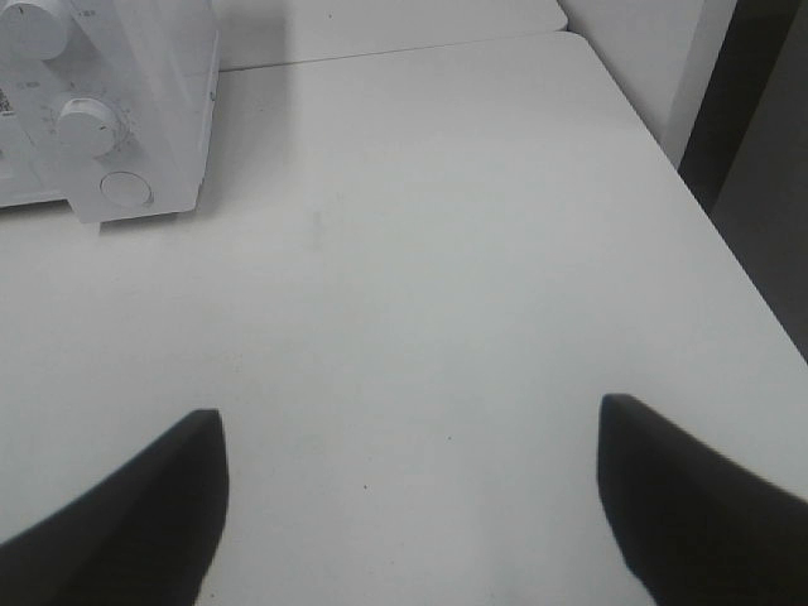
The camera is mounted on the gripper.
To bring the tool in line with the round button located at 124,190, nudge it left.
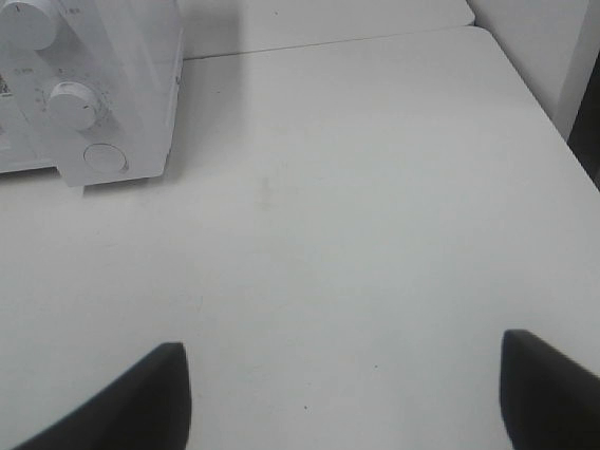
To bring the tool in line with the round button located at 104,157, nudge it left.
